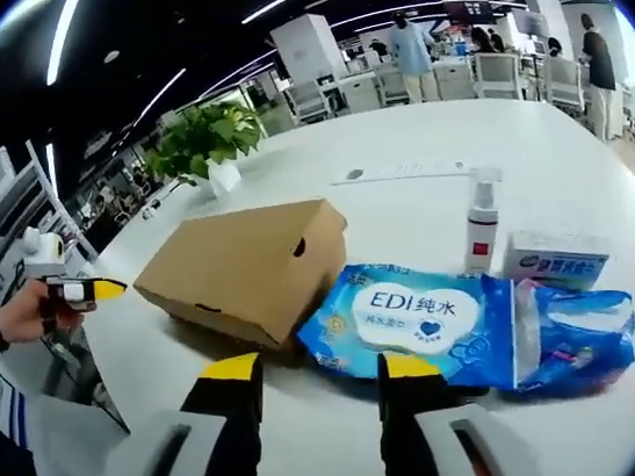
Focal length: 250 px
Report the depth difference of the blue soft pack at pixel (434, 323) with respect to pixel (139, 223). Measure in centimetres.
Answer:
-92.4 cm
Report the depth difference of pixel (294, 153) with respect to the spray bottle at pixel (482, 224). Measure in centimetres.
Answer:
59.7 cm
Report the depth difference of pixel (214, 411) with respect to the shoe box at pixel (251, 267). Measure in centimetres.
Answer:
-15.7 cm
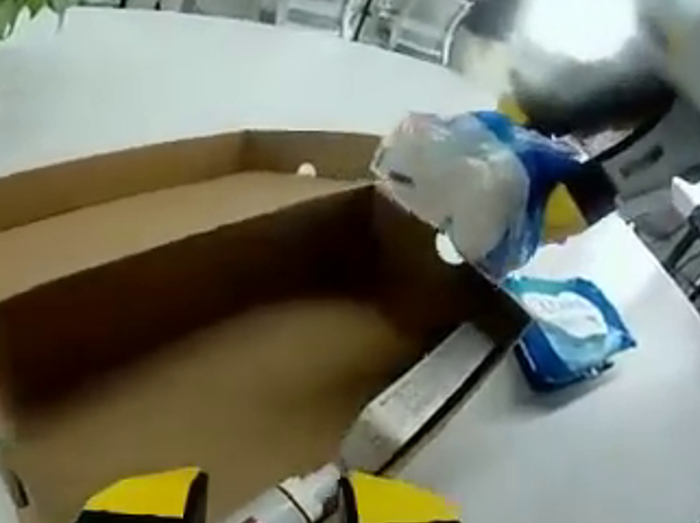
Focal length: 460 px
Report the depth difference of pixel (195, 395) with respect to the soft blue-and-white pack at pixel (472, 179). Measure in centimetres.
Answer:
5.5 cm
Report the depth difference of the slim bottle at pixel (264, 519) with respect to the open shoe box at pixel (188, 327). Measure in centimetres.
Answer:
-8.6 cm
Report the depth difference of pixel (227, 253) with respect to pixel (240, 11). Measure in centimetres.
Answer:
-226.9 cm
